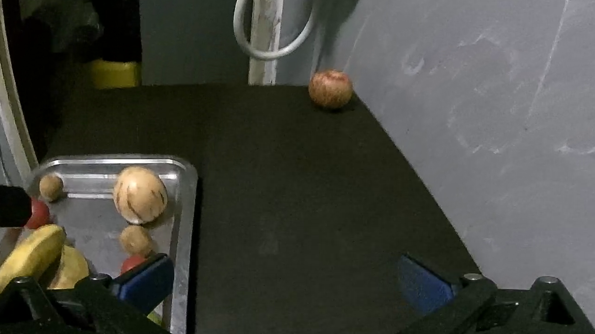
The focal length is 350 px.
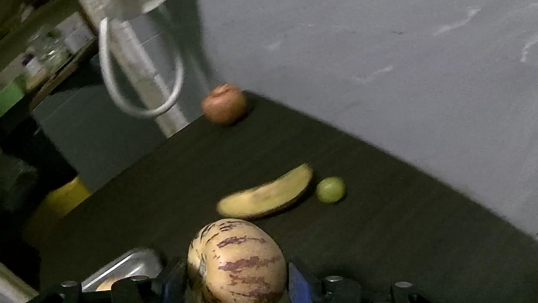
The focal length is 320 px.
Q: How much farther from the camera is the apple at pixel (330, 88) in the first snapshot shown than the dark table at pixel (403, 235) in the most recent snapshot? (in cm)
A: 25.7cm
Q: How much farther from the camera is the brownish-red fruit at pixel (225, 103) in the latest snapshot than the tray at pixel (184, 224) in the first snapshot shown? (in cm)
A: 17.4cm
